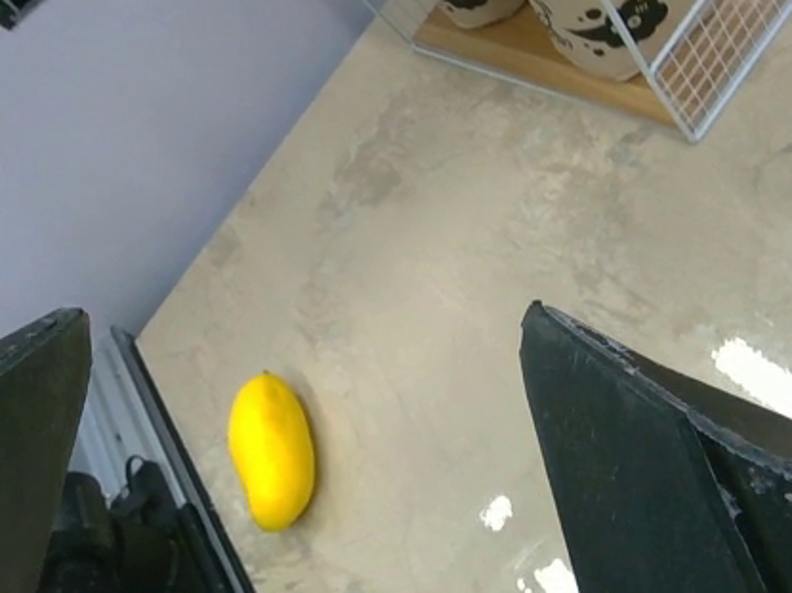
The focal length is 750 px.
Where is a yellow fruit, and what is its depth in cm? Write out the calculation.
Location: (270, 433)
Edge pixels: (250, 380), (296, 517)
Apparent size = √((296 - 250)² + (517 - 380)²) = 145 px
Real size ≈ 11.0 cm
Depth = focal length × real size / apparent size = 750 × 11.0 / 145 = 56.9 cm
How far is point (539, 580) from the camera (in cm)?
43.1
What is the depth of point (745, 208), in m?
0.440
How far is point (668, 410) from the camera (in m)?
0.089
